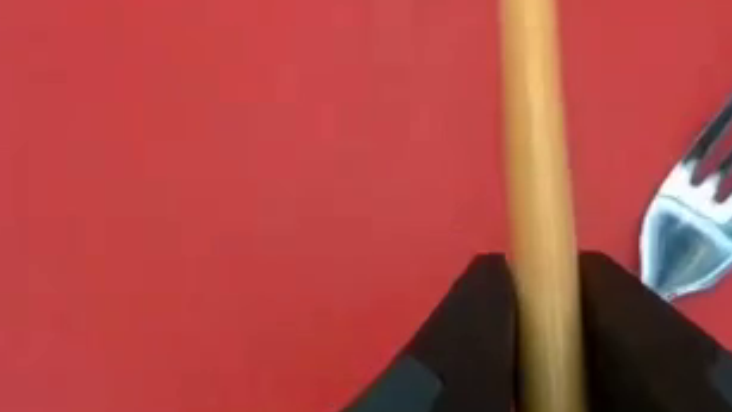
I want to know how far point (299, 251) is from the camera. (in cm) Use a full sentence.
The range from the camera to point (299, 251) is 18.6cm.
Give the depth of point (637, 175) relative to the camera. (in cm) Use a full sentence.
The estimated depth of point (637, 175) from the camera is 17.5cm.
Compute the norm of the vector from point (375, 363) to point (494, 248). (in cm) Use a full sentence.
Taking depth into account, point (375, 363) and point (494, 248) are 3.8cm apart.
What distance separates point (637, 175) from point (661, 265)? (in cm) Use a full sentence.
The segment joining point (637, 175) and point (661, 265) has a length of 2.2cm.
